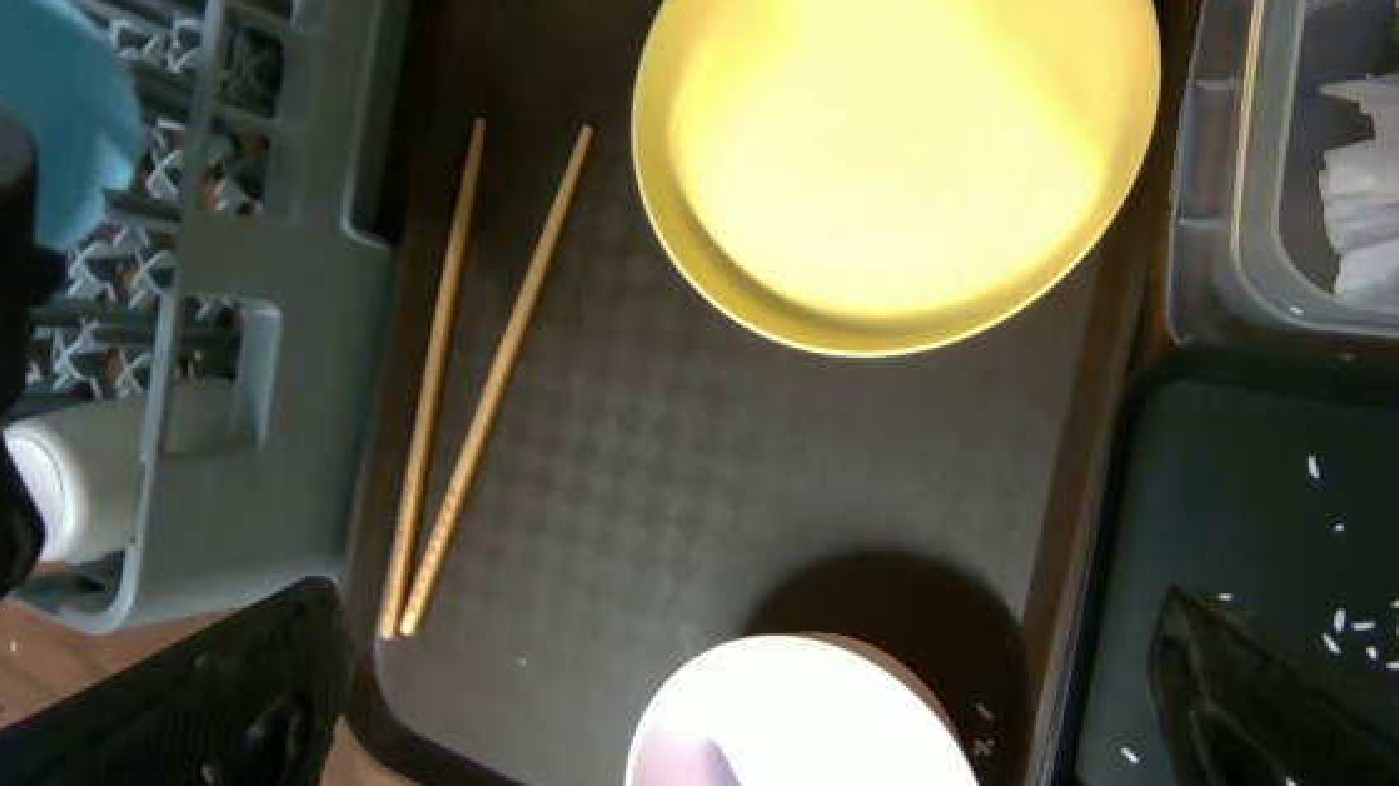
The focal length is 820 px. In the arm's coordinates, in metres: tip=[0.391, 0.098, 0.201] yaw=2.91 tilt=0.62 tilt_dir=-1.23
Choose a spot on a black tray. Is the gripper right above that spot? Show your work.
Black tray: at (1222, 514)
Going straight down, the gripper lands at: (950, 500)
Offset right in the picture ≈ 0.084 m
Offset up in the picture ≈ -0.001 m
Picture right, in the arm's axes = (cos(yaw), sin(yaw)) = (cos(2.91), sin(2.91)) = (-0.973, 0.230)
Picture up, in the arm's axes = (-sin(yaw), cos(yaw)) = (-0.230, -0.973)
Move = offset right · picture right + offset up · picture up = 0.084 · (-0.973, 0.230) + (-0.001) · (-0.230, -0.973) = (-0.082, 0.020) m
Target = tip + move = (0.391, 0.098) + (-0.082, 0.020) = (0.309, 0.118) m
Distance to move = √((-0.082)² + 0.020²) = 0.084 m
Lined up (within 0.02 m)? 0.084 ≥ 0.02, so no
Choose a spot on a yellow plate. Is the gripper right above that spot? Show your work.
Yellow plate: at (899, 81)
Going straight down, the gripper lands at: (950, 500)
Offset right in the picture ≈ -0.015 m
Offset up in the picture ≈ 0.154 m
Picture right, in the arm's axes = (cos(yaw), sin(yaw)) = (cos(2.91), sin(2.91)) = (-0.973, 0.230)
Picture up, in the arm's axes = (-sin(yaw), cos(yaw)) = (-0.230, -0.973)
Move = offset right · picture right + offset up · picture up = -0.015 · (-0.973, 0.230) + 0.154 · (-0.230, -0.973) = (-0.021, -0.153) m
Target = tip + move = (0.391, 0.098) + (-0.021, -0.153) = (0.370, -0.055) m
Distance to move = √((-0.021)² + (-0.153)²) = 0.154 m
Lined up (within 0.02 m)? 0.154 ≥ 0.02, so no
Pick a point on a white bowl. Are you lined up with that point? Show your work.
White bowl: at (792, 724)
Going straight down, the gripper lands at: (950, 500)
Offset right in the picture ≈ -0.057 m
Offset up in the picture ≈ -0.083 m
Picture right, in the arm's axes = (cos(yaw), sin(yaw)) = (cos(2.91), sin(2.91)) = (-0.973, 0.230)
Picture up, in the arm's axes = (-sin(yaw), cos(yaw)) = (-0.230, -0.973)
Move = offset right · picture right + offset up · picture up = -0.057 · (-0.973, 0.230) + (-0.083) · (-0.230, -0.973) = (0.075, 0.068) m
Target = tip + move = (0.391, 0.098) + (0.075, 0.068) = (0.466, 0.166) m
Distance to move = √(0.075² + 0.068²) = 0.101 m
Lined up (within 0.02 m)? 0.101 ≥ 0.02, so no
